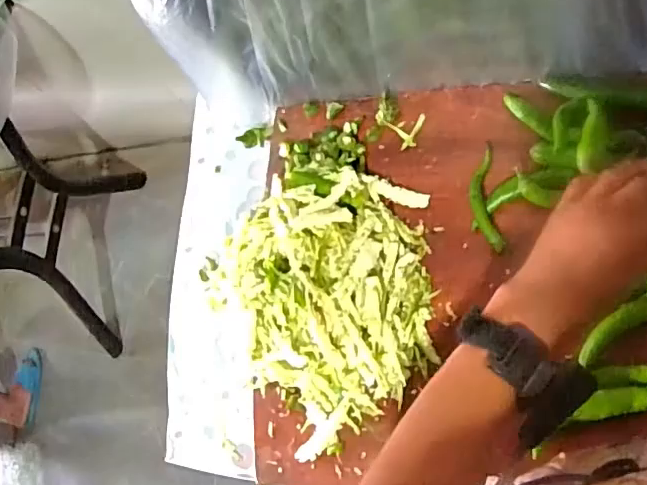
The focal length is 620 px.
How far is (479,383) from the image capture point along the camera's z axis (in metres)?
0.37

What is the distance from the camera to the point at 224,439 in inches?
23.86

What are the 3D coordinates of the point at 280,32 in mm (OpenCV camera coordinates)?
(-47, -174, 511)

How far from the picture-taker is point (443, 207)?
56.3 centimetres

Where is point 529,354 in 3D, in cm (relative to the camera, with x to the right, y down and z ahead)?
(13.4, 7.5, 38.7)

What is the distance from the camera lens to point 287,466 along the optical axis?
1.850 ft

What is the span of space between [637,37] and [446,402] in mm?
340

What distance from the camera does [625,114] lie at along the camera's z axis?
0.50 metres

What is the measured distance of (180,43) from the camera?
524 millimetres

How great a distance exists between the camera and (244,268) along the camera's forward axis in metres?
0.57

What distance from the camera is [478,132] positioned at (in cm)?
57.4

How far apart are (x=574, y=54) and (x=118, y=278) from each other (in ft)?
4.58

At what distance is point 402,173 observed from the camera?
589mm

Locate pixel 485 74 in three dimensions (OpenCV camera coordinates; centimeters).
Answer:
(14.5, -15.8, 54.9)
